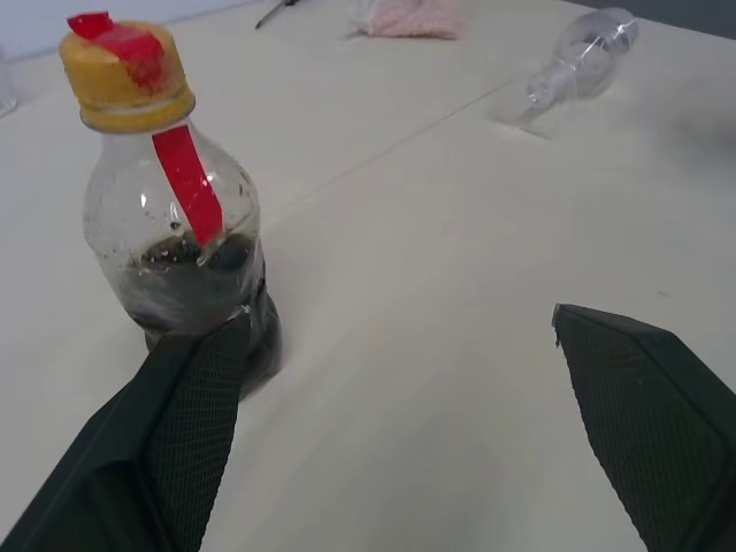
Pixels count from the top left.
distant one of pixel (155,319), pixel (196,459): pixel (155,319)
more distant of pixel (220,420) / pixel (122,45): pixel (122,45)
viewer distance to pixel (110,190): 140 mm
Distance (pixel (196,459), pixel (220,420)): 12 mm
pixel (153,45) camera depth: 115 mm
